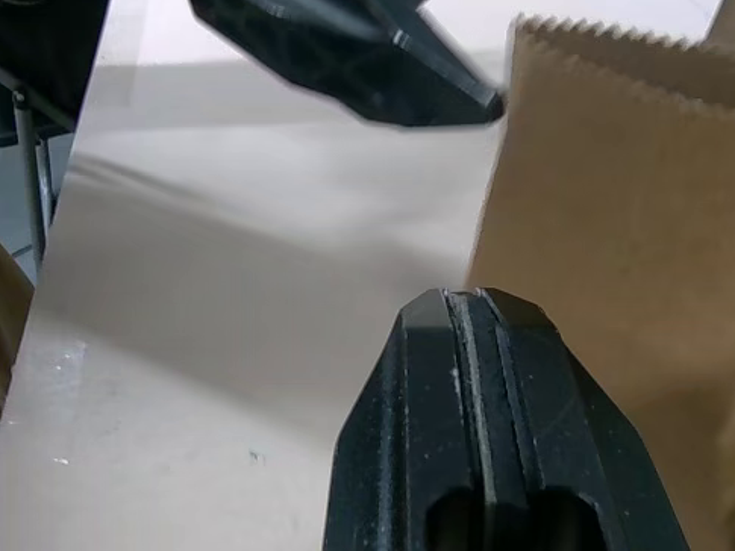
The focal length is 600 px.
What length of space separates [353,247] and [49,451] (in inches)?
4.70

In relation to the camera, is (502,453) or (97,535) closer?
(502,453)

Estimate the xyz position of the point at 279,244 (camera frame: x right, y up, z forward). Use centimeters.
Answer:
(-3.4, 1.2, 23.6)

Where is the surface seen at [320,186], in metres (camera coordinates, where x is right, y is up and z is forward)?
(-0.020, 0.038, 0.255)

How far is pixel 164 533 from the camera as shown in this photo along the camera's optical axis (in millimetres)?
169

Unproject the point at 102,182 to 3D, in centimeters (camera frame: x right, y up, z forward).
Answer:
(-11.8, 4.2, 27.2)

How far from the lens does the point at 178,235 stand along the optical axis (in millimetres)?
245

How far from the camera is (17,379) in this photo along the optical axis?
0.208 meters

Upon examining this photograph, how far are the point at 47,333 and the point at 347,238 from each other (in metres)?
0.112

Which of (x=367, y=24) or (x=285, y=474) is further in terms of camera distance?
(x=285, y=474)

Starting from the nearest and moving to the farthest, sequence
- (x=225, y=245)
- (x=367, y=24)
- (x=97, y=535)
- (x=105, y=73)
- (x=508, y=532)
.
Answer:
1. (x=508, y=532)
2. (x=367, y=24)
3. (x=97, y=535)
4. (x=225, y=245)
5. (x=105, y=73)

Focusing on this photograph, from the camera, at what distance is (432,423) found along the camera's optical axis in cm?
6.2

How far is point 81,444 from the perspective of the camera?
190 mm

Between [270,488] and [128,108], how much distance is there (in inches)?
8.62

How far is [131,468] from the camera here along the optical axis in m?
0.183

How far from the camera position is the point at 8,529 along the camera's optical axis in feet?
0.576

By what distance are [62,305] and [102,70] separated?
16.6 cm

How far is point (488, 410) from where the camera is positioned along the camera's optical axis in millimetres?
63

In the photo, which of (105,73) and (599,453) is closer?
(599,453)

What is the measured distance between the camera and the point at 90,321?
0.221 metres

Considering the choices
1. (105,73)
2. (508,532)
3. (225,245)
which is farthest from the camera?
(105,73)

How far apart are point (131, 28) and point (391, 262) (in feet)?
0.819
